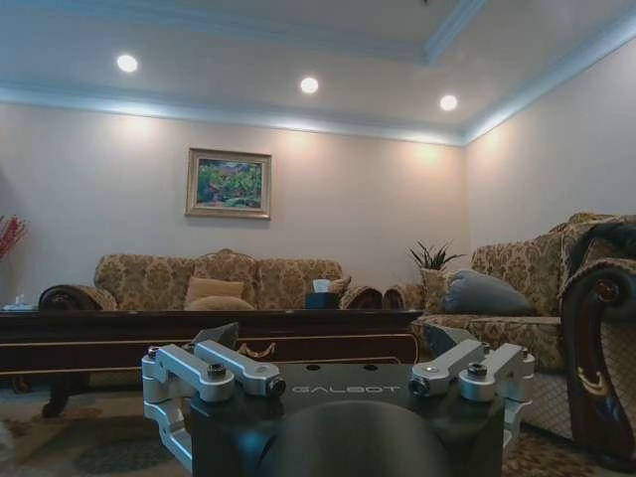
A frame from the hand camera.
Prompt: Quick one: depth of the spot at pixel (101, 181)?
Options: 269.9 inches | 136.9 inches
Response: 136.9 inches

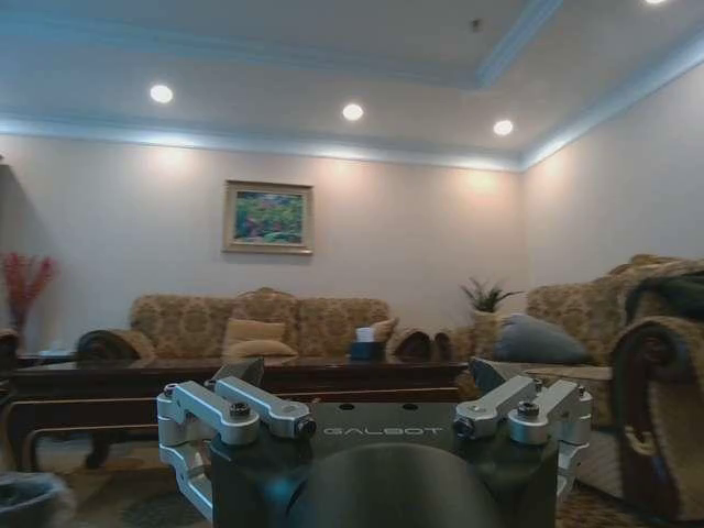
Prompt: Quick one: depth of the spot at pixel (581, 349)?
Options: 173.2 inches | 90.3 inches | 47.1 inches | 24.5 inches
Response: 90.3 inches

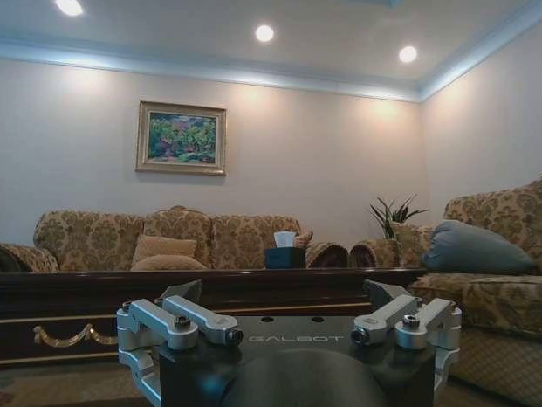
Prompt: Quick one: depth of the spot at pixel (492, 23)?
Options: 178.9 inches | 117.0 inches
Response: 117.0 inches

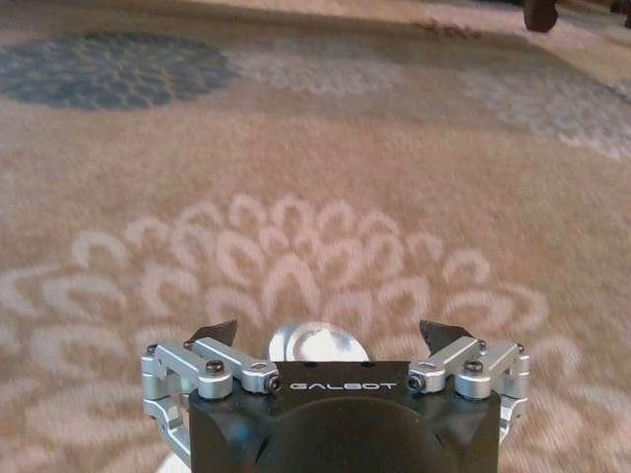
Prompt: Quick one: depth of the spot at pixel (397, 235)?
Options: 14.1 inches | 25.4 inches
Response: 14.1 inches

